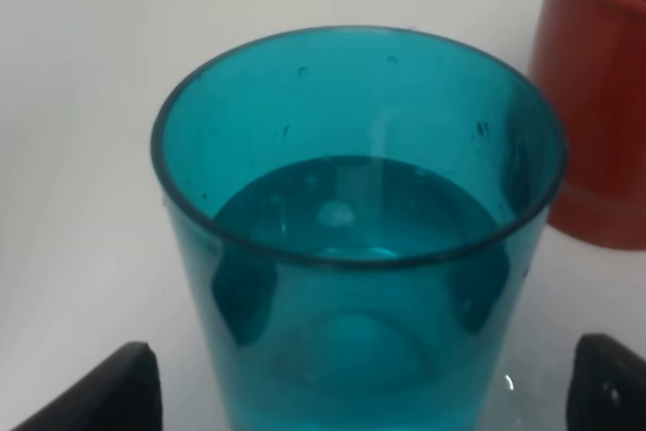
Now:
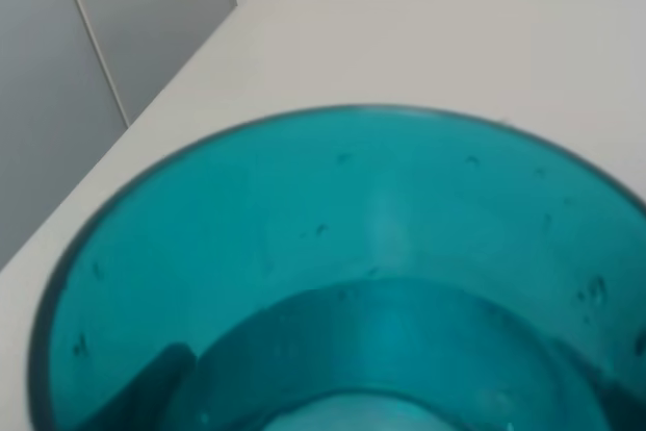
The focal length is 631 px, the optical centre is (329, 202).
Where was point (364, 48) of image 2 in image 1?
out of view
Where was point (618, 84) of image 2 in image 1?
out of view
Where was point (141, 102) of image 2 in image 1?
out of view
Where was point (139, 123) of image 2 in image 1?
out of view
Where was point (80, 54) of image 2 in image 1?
out of view
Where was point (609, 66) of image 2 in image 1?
out of view
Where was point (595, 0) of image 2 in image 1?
out of view
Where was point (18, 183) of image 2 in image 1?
out of view
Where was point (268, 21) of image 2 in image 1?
out of view
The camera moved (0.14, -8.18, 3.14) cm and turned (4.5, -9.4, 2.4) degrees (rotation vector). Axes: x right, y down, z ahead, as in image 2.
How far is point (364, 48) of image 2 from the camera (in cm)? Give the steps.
Same point in image 1: out of view, so can't triangulate
Depth: about 49.6 cm
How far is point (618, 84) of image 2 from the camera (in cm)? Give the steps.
Same point in image 1: out of view, so can't triangulate
Depth: about 40.3 cm
